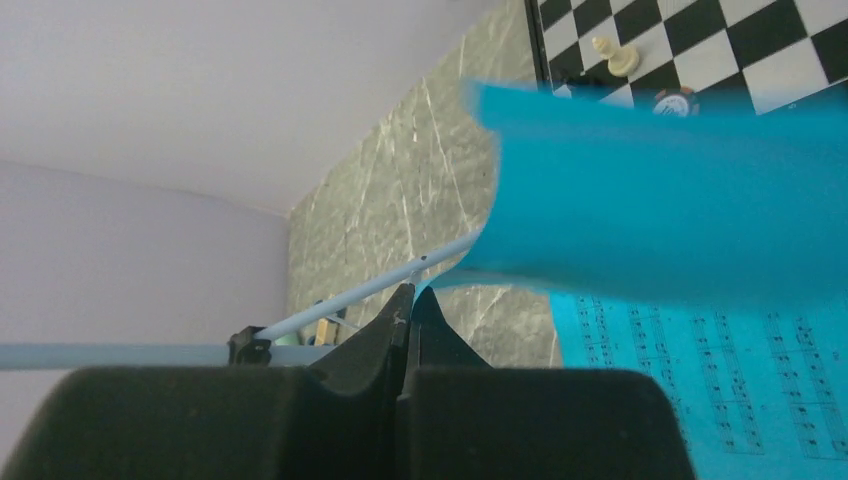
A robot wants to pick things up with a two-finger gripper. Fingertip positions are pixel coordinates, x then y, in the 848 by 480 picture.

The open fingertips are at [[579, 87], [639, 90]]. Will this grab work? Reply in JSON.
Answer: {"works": false, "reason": "misses"}

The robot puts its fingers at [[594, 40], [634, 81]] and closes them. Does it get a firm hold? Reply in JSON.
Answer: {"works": true}

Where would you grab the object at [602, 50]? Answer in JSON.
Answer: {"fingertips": [[609, 77], [636, 39]]}

